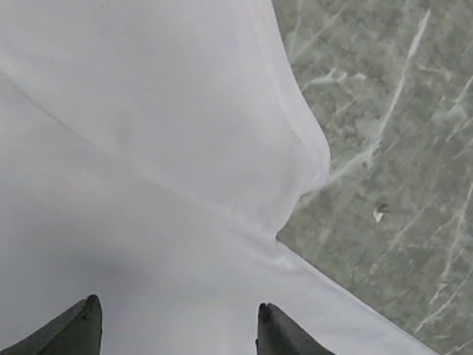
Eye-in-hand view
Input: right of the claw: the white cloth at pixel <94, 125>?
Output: No.
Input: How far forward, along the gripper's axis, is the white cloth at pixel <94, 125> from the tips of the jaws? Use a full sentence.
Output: The approach-axis offset between the TCP and the white cloth at pixel <94, 125> is 10.7 cm.
